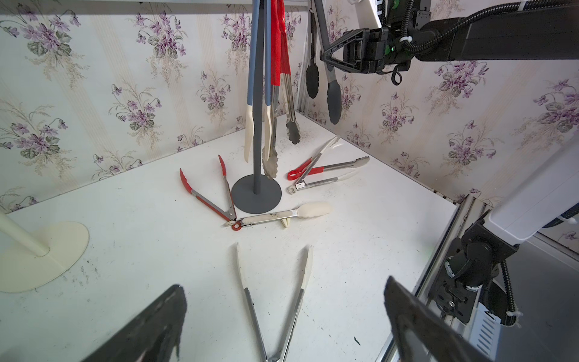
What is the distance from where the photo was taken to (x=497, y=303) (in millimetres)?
412

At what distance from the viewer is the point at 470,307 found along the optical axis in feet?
1.31

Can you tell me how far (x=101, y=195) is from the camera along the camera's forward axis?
51.1cm

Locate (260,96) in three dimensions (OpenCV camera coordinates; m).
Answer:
(-0.047, -0.137, 0.365)

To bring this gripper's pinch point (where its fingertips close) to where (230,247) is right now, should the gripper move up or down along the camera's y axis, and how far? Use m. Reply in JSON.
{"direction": "down", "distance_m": 0.094}

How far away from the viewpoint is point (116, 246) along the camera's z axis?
42.5cm

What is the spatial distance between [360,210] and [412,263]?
0.535ft

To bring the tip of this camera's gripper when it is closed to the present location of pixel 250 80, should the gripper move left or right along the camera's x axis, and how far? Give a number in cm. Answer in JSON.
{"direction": "left", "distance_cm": 5.8}

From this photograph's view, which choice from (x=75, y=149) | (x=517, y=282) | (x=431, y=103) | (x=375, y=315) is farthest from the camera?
(x=431, y=103)

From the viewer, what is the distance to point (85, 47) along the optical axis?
1.444ft

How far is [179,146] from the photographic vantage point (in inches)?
27.15

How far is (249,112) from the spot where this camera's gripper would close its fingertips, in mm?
307

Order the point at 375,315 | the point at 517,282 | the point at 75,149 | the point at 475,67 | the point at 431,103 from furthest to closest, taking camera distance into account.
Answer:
1. the point at 431,103
2. the point at 475,67
3. the point at 75,149
4. the point at 517,282
5. the point at 375,315

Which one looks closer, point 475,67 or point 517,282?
point 517,282

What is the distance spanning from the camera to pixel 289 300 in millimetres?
389

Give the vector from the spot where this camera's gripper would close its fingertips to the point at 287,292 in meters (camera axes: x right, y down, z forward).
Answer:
(0.002, 0.160, 0.303)

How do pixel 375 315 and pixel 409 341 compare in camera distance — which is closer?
pixel 409 341

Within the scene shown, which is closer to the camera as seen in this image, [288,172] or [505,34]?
[505,34]

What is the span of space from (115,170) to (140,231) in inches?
9.95

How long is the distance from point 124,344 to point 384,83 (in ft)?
2.81

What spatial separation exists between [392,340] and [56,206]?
2.517ft

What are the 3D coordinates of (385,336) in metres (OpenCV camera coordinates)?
(0.179, 0.266, 0.365)

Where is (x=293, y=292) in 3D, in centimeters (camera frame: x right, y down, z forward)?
(1.4, 21.1, 40.0)

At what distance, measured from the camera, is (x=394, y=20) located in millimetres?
353

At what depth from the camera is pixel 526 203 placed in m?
0.32

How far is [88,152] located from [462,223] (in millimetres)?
1030
